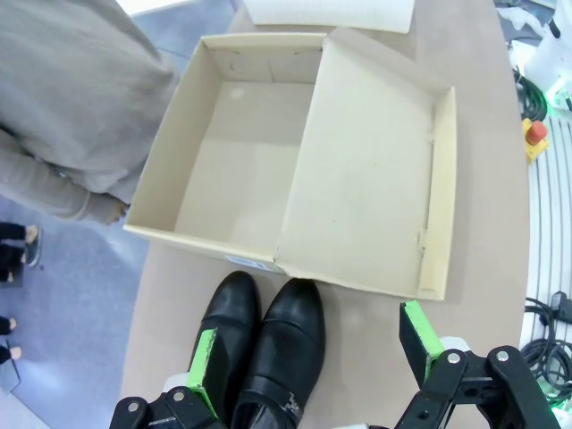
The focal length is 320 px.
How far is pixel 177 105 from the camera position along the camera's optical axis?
451 millimetres

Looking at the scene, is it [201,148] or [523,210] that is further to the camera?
[201,148]

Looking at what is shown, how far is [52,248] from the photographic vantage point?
5.626 ft

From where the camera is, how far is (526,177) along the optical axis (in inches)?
16.70

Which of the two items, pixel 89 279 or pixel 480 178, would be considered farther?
pixel 89 279

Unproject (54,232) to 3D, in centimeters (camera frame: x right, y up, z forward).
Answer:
(-151.7, -8.3, 173.7)

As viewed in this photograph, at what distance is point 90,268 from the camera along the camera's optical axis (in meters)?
1.605

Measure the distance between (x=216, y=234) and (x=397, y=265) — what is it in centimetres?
27.0

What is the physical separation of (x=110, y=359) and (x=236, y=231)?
4.852 ft

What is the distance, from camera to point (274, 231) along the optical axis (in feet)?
1.568

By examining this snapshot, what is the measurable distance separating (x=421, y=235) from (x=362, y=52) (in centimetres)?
27.9

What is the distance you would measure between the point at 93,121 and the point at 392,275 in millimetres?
534

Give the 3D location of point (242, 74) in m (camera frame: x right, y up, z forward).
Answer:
(-0.082, 0.263, 0.545)

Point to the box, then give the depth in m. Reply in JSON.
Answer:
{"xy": [233, 147], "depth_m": 0.531}

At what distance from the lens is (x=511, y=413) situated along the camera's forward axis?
2.48 inches

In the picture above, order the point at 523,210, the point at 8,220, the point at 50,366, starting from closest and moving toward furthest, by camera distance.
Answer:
the point at 523,210, the point at 50,366, the point at 8,220

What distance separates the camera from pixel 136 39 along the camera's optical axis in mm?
511

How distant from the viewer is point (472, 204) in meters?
0.433
